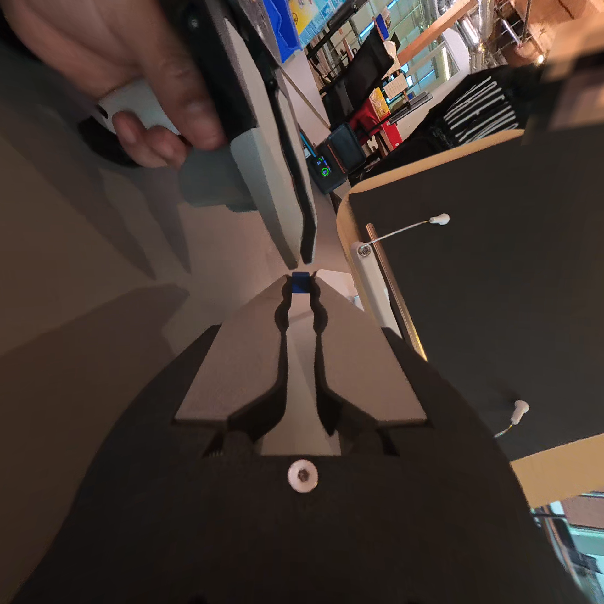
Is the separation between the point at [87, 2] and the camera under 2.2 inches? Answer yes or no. no
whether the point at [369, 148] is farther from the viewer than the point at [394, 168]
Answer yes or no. yes
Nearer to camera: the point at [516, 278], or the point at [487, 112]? the point at [516, 278]
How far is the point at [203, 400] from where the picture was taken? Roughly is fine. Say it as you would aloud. three inches
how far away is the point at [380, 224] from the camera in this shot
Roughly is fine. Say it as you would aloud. ten inches
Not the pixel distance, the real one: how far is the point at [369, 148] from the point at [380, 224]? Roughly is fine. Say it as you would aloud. one hundred eight inches
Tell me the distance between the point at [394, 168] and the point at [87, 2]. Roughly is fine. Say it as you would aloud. sixty-four inches
